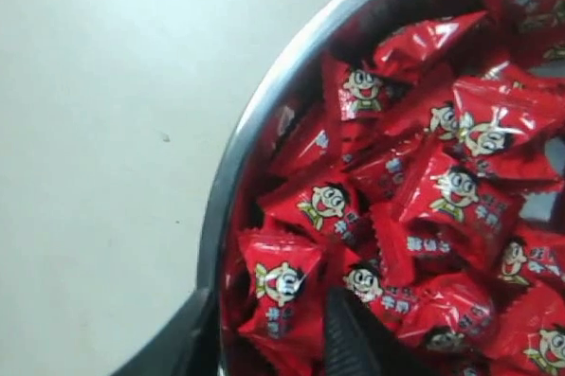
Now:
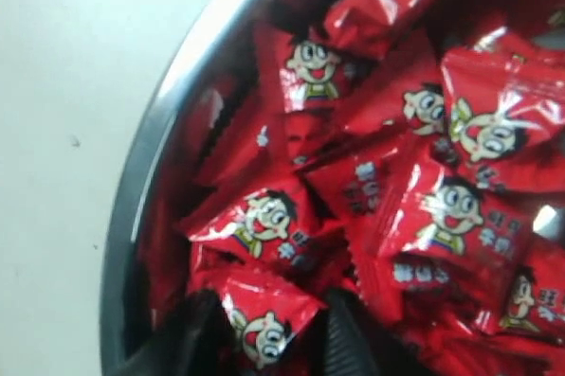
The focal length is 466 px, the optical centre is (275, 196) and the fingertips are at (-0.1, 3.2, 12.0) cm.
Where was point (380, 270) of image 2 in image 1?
[400, 232]
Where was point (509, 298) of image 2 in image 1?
[502, 260]
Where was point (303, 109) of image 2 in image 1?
[355, 118]
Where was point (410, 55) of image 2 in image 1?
[436, 81]
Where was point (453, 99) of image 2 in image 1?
[461, 112]
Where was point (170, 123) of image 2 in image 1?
[257, 125]
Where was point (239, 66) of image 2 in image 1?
[309, 86]
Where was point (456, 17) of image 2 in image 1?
[472, 54]
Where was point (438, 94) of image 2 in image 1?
[454, 109]
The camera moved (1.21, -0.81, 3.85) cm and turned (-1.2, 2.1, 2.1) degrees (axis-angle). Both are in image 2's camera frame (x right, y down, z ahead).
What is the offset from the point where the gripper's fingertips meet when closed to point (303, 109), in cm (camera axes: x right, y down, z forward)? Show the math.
Same point in image 1: (355, 118)
Lens distortion: small
Corrected for the turn = (355, 118) rotated by (1.2, -2.1, -2.1) degrees = (335, 106)
Parallax in x = 335 - 303 = 32 px
Pixels from centre = 335 - 275 = 60 px
Depth = (focal length * move right - pixels from centre * move ahead) / parallax = (466 * 1.21 - 60 * 3.85) / 32 = (563.86 - 231) / 32 = 332.86 / 32 = 10.4 cm
Right of the camera = (x - centre x) * depth / focal length = (303 - 275) * 10.4 / 466 = 0.6 cm
Down from the camera = (y - centre y) * depth / focal length = (109 - 196) * 10.4 / 466 = -1.9 cm
Offset = (right, down, depth) - fingertips = (0.6, -1.9, 10.4) - (-0.1, 3.2, 12.0) = (0.7, -5.1, -1.6) cm
Between the fingers? no
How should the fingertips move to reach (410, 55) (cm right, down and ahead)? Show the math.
Same point in image 1: (436, 81)
Lens distortion: small
Corrected for the turn = (436, 81) rotated by (1.2, -2.1, -2.1) degrees = (413, 67)
Parallax in y = 67 - 55 = 12 px
Pixels from centre = 67 - 196 = -129 px
Depth = (focal length * move down - pixels from centre * move ahead) / parallax = (466 * (-0.81) - (-129) * 3.85) / 12 = (-377.46 - (-496.65)) / 12 = 119.19 / 12 = 9.9 cm
Right of the camera = (x - centre x) * depth / focal length = (410 - 275) * 9.9 / 466 = 2.9 cm
Down from the camera = (y - centre y) * depth / focal length = (55 - 196) * 9.9 / 466 = -3.0 cm
Offset = (right, down, depth) - fingertips = (2.9, -3.0, 9.9) - (-0.1, 3.2, 12.0) = (3.0, -6.2, -2.1) cm
Between the fingers? no
